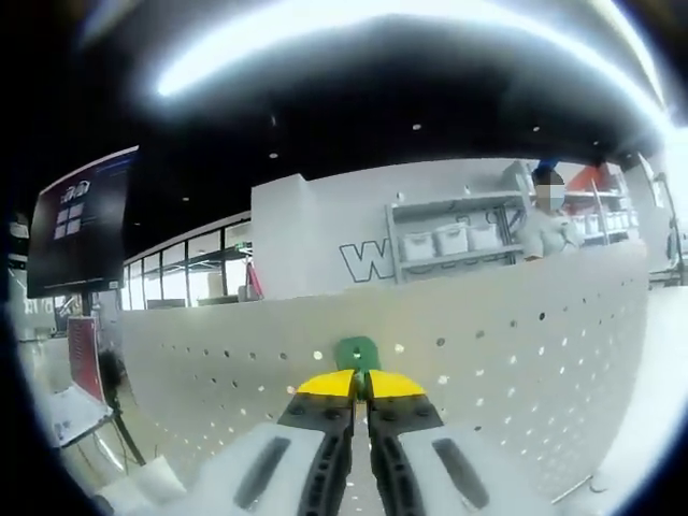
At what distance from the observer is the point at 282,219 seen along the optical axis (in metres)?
2.67

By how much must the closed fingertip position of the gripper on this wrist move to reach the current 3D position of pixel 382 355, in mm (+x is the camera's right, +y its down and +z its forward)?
(3, -1, 0)

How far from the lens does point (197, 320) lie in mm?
148

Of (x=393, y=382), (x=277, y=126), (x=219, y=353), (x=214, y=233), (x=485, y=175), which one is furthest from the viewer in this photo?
(x=214, y=233)

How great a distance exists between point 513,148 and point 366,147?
208.5 cm

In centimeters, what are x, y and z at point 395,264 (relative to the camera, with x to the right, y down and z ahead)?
(32.2, 0.3, 197.0)

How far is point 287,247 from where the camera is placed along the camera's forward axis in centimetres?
262.4

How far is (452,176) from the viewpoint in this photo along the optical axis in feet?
8.48

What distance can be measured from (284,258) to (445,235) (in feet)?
5.93

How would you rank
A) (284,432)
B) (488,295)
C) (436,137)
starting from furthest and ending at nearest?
(436,137)
(488,295)
(284,432)

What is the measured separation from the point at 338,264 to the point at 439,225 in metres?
1.28

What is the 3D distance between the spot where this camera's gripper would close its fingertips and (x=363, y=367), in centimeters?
1.1

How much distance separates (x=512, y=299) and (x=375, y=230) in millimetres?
2599

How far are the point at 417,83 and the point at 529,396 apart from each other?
2252 millimetres

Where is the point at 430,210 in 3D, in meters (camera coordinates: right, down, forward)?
(0.757, -0.570, 2.256)

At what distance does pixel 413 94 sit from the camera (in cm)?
163.9

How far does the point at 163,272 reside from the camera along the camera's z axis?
3830 millimetres

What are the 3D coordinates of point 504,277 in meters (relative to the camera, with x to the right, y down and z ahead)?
(0.092, 0.008, 0.121)

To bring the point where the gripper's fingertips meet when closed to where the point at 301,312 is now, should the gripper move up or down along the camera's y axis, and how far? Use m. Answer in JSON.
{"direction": "up", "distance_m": 0.026}

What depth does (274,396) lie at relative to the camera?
13.5 cm

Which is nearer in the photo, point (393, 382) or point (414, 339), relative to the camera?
point (393, 382)

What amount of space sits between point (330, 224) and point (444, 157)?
1759mm

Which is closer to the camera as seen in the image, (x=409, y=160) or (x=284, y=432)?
(x=284, y=432)

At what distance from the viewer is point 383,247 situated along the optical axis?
265.0 cm

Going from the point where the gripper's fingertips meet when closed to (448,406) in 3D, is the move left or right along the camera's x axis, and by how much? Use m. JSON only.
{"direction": "right", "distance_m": 0.048}

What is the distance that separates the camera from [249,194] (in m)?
2.98

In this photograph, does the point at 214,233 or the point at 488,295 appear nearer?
the point at 488,295
